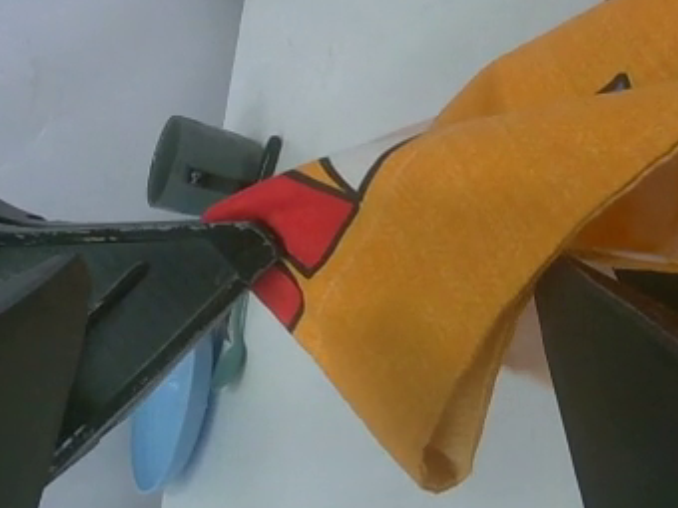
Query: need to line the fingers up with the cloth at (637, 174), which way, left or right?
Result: Right
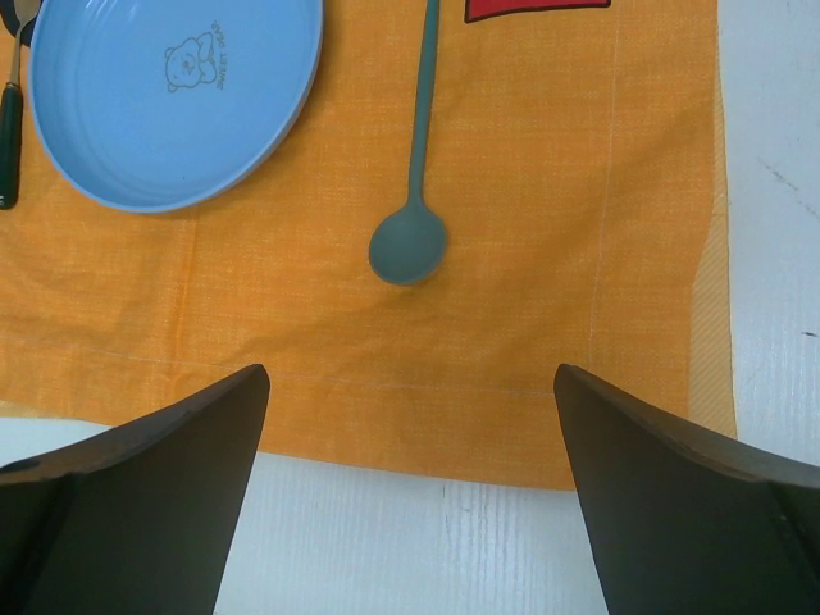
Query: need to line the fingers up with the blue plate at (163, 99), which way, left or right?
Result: Left
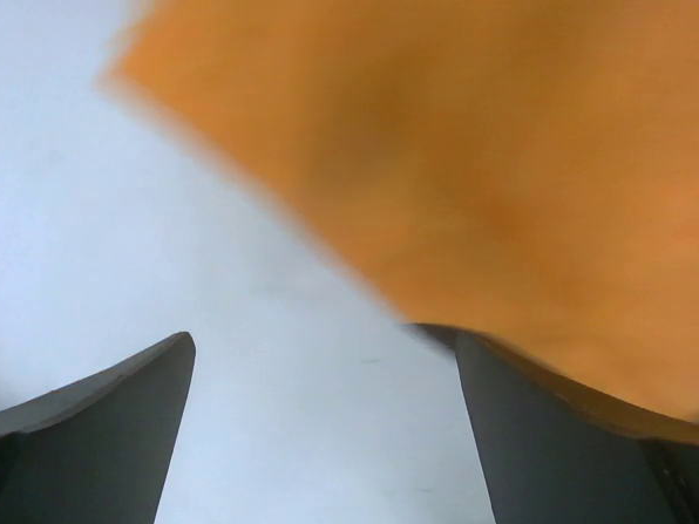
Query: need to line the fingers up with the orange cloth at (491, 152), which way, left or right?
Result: Right
